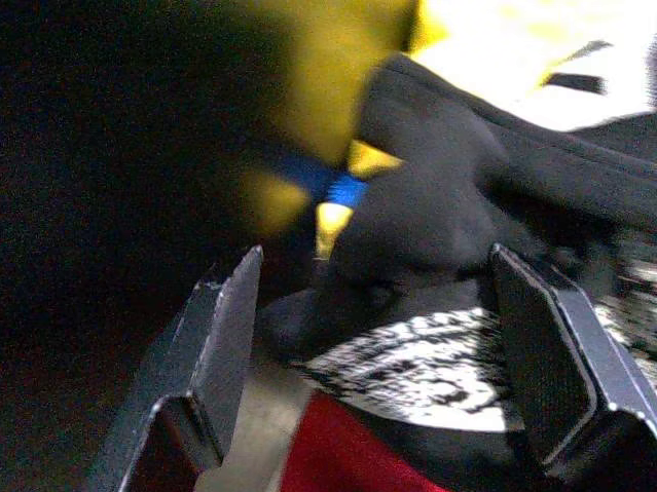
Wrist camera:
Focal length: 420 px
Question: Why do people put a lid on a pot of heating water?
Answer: A lid keeps the heat in, so the water boils sooner.

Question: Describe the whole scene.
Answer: Two dark gripper fingers reach in from the bottom of the photo toward a jumble of what looks like cloth. Black fabric and a black-and-white patterned piece lie near the fingers, with red at the bottom and yellow and blue behind. The left side is very dark, and much of the picture is blurry.

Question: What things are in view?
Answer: Two dark gripper fingers, black fabric, a black-and-white patterned piece, something red, and yellow and blue material behind are in view.

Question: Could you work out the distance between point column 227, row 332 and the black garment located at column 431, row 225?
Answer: around 54 millimetres

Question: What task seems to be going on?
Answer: The gripper seems to be reaching into a pile of fabric, perhaps to pick up a piece of clothing.

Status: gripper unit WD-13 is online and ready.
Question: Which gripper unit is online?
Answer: The gripper unit online is WD-13.

